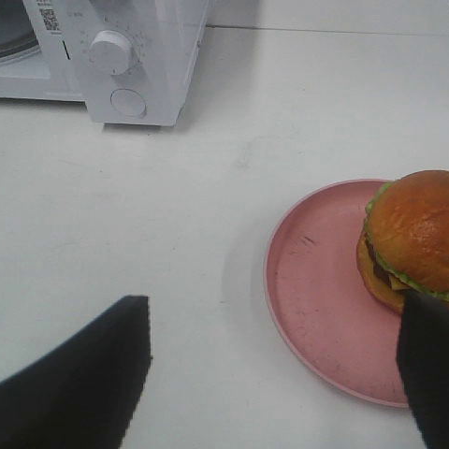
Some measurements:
closest to end effector among the round pink plate at pixel (329, 322) and the round button at pixel (128, 102): round pink plate
camera depth of the burger at pixel (436, 238) (cm): 31.9
fingertips to the microwave at pixel (120, 56) (cm): 38.8
sideways move to the burger at pixel (436, 238) (cm; positive means right): 11.4
